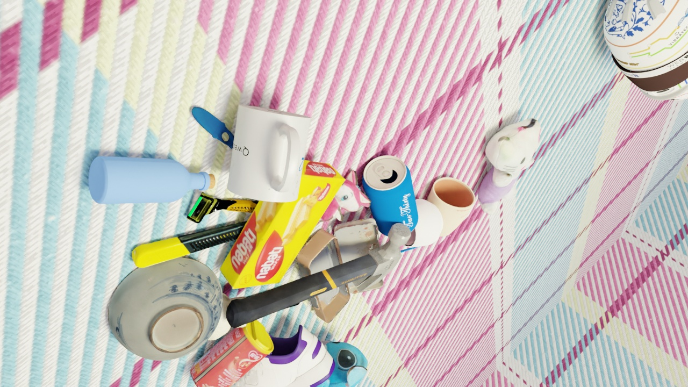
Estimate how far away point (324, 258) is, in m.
0.848
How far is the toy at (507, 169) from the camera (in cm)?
106.1
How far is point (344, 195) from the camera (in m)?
0.723
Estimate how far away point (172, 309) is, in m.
0.604
